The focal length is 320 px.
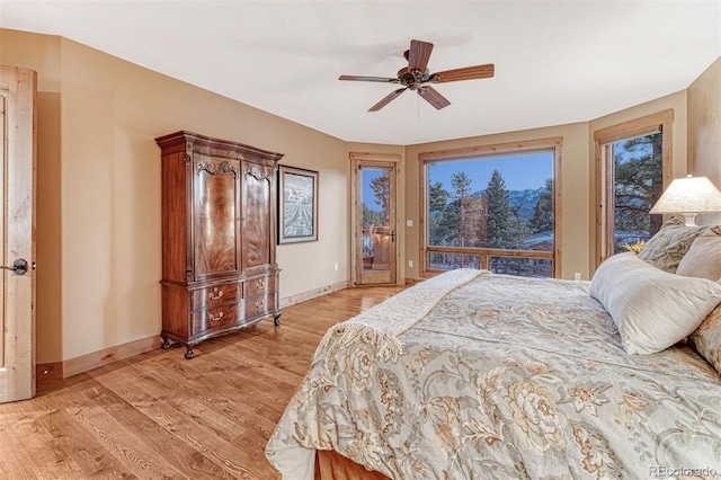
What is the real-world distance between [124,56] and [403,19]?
2390 mm

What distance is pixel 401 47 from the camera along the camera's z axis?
2.61m

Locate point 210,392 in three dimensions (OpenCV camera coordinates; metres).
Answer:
(-1.05, 1.06, 2.26)

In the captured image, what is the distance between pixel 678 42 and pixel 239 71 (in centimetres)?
367

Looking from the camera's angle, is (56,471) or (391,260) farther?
(391,260)

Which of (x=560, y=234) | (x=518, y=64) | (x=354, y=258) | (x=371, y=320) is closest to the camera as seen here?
(x=371, y=320)

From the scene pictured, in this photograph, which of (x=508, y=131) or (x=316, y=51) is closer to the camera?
(x=316, y=51)

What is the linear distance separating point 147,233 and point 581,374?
338cm

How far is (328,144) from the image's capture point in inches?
208

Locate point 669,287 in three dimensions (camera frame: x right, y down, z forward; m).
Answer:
(1.12, 0.17, 1.18)

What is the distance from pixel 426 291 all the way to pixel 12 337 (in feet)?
9.05

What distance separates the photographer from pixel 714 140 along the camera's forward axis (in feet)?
9.44

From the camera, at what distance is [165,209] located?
3074 millimetres

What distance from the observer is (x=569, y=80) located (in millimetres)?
3230

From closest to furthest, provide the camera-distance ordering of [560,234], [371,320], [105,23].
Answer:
[371,320] < [105,23] < [560,234]

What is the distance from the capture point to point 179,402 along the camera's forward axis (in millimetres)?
2137

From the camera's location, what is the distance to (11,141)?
2156mm

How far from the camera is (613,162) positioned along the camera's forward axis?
14.1 feet

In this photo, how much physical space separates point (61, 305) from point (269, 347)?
1.64m

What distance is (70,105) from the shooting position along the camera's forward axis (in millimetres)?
2541

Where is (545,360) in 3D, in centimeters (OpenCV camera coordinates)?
(63, 41, 110)

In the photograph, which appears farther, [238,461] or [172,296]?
[172,296]

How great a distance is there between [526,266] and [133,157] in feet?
17.5
